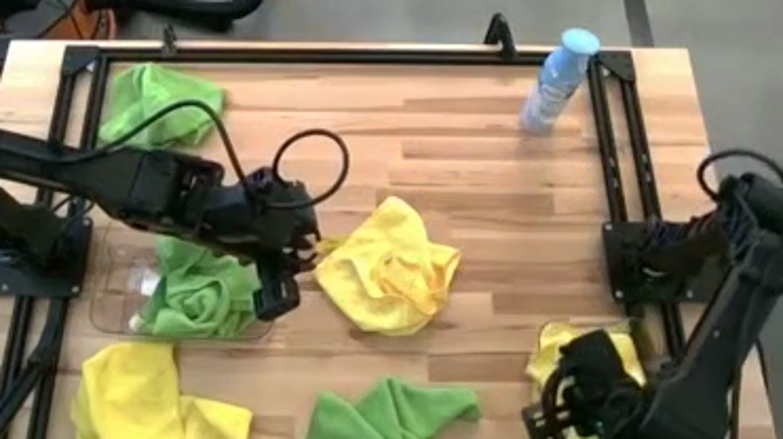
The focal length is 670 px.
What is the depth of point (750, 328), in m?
0.581
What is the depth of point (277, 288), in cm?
72.6
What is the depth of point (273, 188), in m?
0.655
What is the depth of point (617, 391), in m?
0.688
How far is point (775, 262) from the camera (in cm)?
59.2
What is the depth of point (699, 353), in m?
0.582
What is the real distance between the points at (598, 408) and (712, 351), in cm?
15.6
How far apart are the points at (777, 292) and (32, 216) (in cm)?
84.7
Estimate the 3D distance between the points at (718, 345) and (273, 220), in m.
0.411
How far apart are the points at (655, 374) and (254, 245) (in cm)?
46.2
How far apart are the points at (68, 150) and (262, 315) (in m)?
0.265
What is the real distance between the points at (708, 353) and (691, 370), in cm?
2.1
